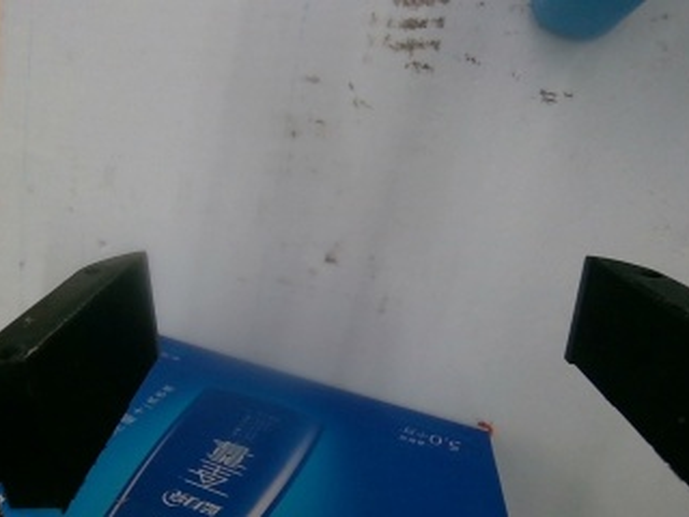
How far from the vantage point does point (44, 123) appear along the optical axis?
0.294m

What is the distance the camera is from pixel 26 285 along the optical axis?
0.314m

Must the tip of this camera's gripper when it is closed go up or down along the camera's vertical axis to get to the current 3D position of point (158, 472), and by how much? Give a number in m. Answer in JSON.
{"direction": "down", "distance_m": 0.078}

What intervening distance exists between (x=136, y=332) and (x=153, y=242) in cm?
22.1

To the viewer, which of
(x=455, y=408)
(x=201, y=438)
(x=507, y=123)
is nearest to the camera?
(x=201, y=438)

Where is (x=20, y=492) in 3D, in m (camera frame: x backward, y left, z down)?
(-0.066, 0.048, 0.035)

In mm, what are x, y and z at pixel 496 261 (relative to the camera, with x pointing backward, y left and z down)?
(-263, -83, 2)

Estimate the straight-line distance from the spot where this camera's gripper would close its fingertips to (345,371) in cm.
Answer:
18.3

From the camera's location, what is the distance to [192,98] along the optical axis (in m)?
0.275

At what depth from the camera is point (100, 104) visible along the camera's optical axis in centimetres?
28.5

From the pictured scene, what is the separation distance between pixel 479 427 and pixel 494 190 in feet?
0.451

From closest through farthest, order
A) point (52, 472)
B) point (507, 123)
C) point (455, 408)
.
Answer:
point (52, 472) → point (507, 123) → point (455, 408)

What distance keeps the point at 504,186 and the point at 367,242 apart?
0.080 metres

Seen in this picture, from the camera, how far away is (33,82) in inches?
11.44

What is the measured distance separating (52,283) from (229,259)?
5.25 inches

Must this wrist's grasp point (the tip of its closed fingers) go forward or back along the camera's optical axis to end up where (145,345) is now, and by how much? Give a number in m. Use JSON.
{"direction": "back", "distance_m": 0.021}

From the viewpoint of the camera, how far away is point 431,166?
26.0 centimetres

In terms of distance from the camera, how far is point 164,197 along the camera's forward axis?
288mm

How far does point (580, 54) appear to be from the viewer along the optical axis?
0.241 m

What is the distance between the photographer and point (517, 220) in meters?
0.258

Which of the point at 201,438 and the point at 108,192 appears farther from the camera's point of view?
the point at 108,192

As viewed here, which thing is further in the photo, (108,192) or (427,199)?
(108,192)

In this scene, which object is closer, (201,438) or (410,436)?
(201,438)

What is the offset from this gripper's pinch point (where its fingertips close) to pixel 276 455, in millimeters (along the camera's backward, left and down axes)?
(-95, 33, 81)

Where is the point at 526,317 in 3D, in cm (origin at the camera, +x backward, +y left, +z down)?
(-26.5, -10.0, 3.3)

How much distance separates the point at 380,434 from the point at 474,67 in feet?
0.651

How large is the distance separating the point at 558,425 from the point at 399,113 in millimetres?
197
